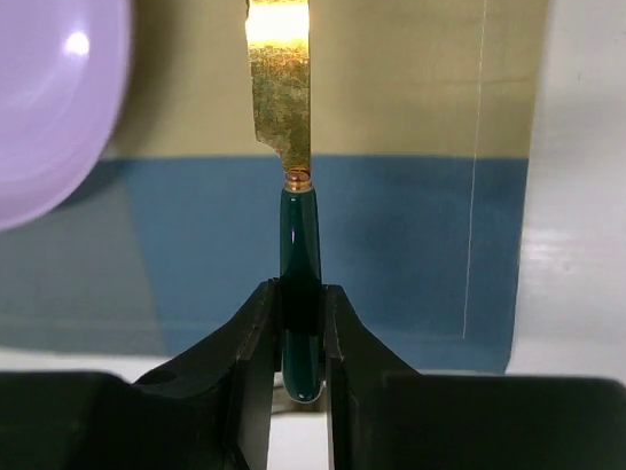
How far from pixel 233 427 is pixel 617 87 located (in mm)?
172

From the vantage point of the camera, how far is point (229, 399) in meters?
0.07

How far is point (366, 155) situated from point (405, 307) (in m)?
0.07

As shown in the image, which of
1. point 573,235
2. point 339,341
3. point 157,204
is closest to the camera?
point 339,341

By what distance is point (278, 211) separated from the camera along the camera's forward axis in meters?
0.20

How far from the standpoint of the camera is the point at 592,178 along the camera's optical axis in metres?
0.17

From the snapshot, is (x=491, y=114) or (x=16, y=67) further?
(x=16, y=67)

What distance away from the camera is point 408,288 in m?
0.20

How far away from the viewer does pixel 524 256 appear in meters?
0.19

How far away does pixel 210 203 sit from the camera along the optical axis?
20.3cm

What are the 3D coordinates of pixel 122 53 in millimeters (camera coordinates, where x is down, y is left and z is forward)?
(-65, 68, 161)

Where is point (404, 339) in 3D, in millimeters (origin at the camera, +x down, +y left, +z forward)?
(50, -44, 214)

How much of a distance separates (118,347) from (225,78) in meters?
0.16

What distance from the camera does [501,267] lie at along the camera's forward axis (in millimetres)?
192

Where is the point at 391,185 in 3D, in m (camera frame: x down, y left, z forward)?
(-0.021, -0.032, 0.186)

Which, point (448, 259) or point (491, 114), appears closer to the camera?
point (491, 114)

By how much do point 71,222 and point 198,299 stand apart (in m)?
0.07

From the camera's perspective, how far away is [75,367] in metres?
0.26

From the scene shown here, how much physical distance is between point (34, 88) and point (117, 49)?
0.186ft

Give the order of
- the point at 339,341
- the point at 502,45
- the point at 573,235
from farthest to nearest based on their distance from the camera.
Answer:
1. the point at 573,235
2. the point at 502,45
3. the point at 339,341

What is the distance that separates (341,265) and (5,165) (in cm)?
16.2

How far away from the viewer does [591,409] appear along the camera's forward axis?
0.03 meters

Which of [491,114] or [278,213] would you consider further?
[278,213]
